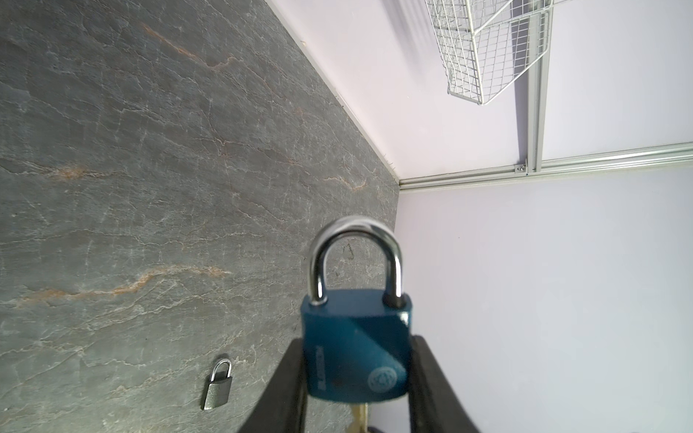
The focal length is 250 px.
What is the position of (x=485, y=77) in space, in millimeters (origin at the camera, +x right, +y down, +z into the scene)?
(282, -264, 491)

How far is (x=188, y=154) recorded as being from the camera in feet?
1.019

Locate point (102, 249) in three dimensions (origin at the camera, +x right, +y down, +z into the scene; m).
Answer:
(-0.235, 0.029, 0.246)

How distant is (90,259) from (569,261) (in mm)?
864

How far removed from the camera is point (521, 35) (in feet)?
1.311

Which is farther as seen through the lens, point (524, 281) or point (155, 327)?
point (524, 281)

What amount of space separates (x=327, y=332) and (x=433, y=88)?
1.942 feet

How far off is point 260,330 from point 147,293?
164 mm

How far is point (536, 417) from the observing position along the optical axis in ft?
1.766

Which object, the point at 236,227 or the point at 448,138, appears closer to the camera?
the point at 236,227

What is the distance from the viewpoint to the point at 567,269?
0.590m

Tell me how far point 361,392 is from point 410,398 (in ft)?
0.053

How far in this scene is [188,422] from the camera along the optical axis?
0.992ft

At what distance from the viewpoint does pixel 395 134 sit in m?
0.701

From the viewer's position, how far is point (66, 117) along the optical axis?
22.9 cm

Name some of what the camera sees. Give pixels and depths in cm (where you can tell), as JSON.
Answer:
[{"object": "key", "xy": [360, 419]}, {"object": "small grey padlock", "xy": [218, 390], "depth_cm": 32.3}, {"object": "blue padlock", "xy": [355, 350], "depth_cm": 8.1}]

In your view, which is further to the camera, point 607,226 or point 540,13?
point 607,226

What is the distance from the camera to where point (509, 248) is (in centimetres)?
66.9
